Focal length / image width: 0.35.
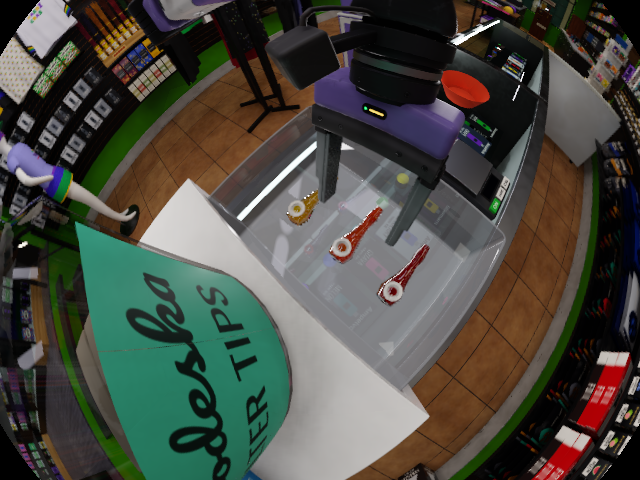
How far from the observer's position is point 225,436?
2.34 inches

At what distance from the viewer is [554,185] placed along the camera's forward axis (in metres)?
1.182

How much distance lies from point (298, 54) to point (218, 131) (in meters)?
2.279

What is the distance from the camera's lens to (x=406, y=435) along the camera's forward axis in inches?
5.22

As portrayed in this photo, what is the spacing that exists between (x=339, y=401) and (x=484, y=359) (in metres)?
1.457

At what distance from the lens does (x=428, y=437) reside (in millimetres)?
894

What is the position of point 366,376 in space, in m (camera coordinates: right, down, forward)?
(0.038, 0.113, 0.157)

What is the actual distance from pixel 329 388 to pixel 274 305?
0.088m

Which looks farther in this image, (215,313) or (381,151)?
(381,151)

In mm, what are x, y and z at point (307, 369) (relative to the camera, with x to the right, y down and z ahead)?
(-11, 110, 166)

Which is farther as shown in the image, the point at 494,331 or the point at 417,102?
the point at 494,331

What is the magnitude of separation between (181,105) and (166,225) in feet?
9.939

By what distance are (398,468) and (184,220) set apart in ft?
5.886

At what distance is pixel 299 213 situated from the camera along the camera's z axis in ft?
1.055

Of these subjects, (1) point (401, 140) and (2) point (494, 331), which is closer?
(1) point (401, 140)

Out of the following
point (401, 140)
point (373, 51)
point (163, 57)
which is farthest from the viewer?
point (163, 57)

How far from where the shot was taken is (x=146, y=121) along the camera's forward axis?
1894 mm

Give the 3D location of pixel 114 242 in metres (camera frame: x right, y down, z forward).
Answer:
(-0.089, 0.001, 0.067)

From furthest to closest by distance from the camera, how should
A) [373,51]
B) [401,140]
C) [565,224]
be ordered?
[565,224]
[401,140]
[373,51]

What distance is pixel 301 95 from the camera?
1.820m

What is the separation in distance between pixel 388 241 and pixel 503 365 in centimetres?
156.9

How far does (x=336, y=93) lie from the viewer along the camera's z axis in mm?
136

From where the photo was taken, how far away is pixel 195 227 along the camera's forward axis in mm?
225
